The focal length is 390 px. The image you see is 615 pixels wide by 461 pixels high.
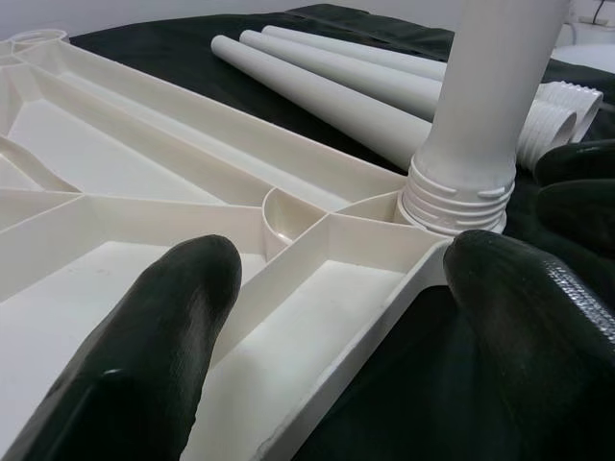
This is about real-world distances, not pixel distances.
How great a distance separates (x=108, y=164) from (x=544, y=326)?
272 mm

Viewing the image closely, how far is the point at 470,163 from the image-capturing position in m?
0.170

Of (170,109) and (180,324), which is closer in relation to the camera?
(180,324)

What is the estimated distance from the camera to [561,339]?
0.201 feet

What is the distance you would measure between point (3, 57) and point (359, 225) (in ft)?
1.224

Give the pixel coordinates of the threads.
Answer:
(452, 197)

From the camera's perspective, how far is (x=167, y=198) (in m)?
0.228

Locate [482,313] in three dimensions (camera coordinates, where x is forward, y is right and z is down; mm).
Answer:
(84, 37, 18)

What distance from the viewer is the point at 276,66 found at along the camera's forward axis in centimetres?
36.8

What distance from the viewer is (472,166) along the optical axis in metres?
0.170

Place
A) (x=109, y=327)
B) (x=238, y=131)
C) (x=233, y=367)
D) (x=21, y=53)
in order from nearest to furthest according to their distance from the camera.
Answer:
(x=109, y=327) → (x=233, y=367) → (x=238, y=131) → (x=21, y=53)

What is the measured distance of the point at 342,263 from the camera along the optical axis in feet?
0.634

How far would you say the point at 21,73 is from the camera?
34.4 cm

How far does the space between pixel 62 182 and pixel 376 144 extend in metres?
0.202

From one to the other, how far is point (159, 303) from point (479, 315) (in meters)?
0.066

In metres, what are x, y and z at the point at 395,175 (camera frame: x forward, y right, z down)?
(0.214, 0.047, -0.030)

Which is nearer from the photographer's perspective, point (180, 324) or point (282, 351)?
point (180, 324)

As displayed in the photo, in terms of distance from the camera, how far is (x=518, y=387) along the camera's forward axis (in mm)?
71
